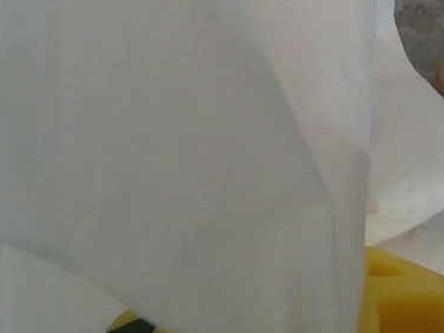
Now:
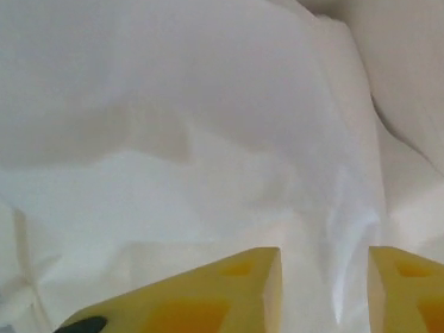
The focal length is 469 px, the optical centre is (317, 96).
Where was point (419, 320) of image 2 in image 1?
on the gripper
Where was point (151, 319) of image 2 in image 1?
on the gripper
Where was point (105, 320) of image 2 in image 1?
on the gripper
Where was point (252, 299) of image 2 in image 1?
on the gripper
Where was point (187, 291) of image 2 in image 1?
on the gripper
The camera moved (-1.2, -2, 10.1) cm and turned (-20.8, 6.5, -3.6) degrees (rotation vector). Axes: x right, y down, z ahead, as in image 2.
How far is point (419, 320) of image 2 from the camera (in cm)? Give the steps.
Match in image 1: it moves with the camera, so can't triangulate
Depth ≈ 6.2 cm
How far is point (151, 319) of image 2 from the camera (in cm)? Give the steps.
Match in image 1: it moves with the camera, so can't triangulate
Depth ≈ 6.5 cm
